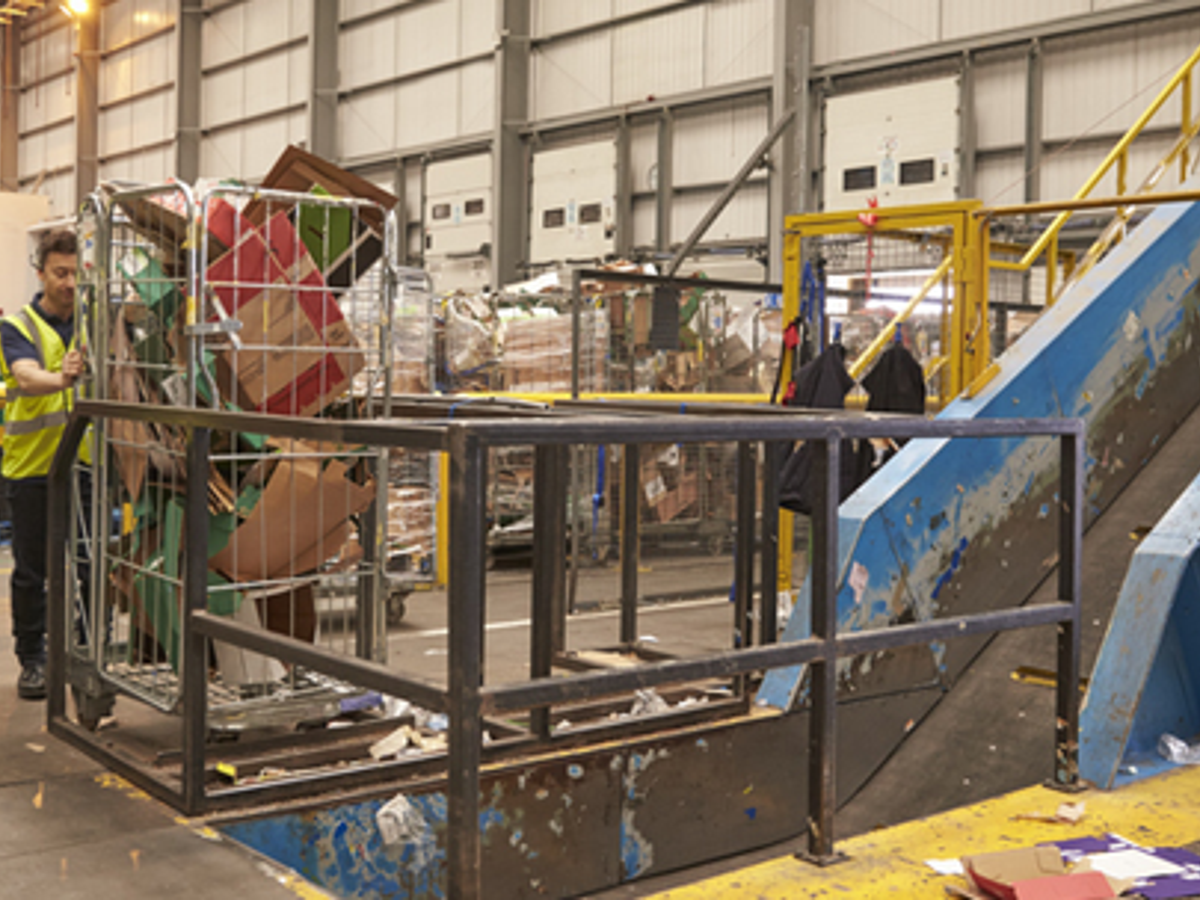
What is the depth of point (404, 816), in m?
3.770
